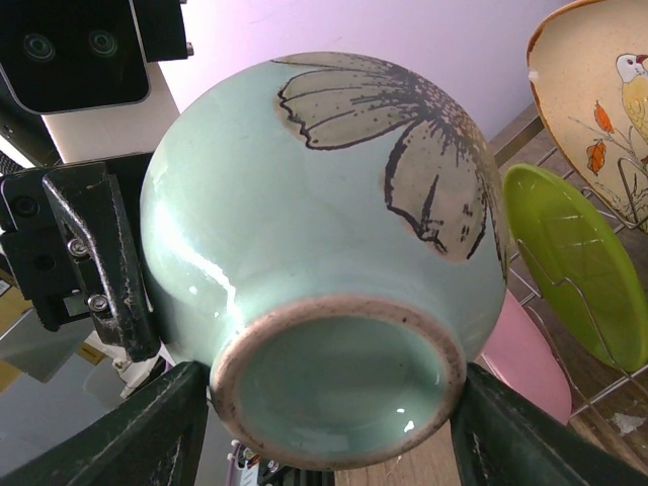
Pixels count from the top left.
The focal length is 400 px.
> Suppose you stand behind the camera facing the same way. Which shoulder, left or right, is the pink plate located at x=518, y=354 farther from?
left
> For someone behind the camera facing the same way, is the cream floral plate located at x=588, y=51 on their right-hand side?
yes
